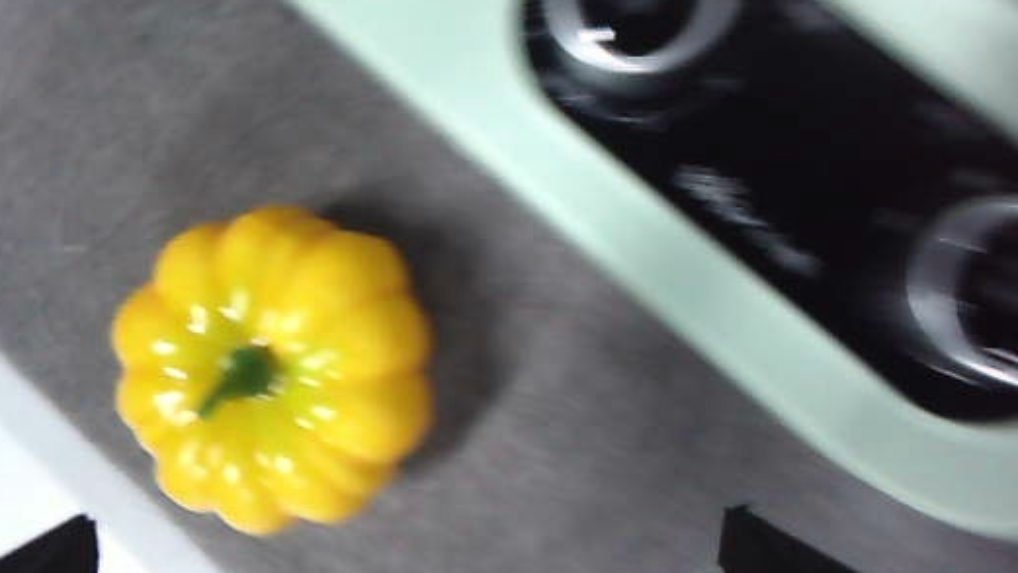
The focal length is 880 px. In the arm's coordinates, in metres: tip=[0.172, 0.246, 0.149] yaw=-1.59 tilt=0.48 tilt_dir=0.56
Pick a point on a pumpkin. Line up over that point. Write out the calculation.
Pumpkin: pixel (278, 368)
Spot straight below the gripper: (534, 449)
Gap right in the image ≈ -0.053 m
Gap up in the image ≈ 0.022 m
Image right, in the arm's axes = (cos(yaw), sin(yaw)) = (cos(-1.59), sin(-1.59)) = (-0.019, -1.000)
Image up, in the arm's axes = (-sin(yaw), cos(yaw)) = (1.000, -0.019)
Move = gap right × image right + gap up × image up = -0.053 × (-0.019, -1.000) + 0.022 × (1.000, -0.019) = (0.023, 0.053) m
Goal = tip + move = (0.172, 0.246) + (0.023, 0.053) = (0.195, 0.299) m
Length of the move = √(0.023² + 0.053²) = 0.058 m
Lined up before moving (within 0.02 m)? 0.058 ≥ 0.02, so no
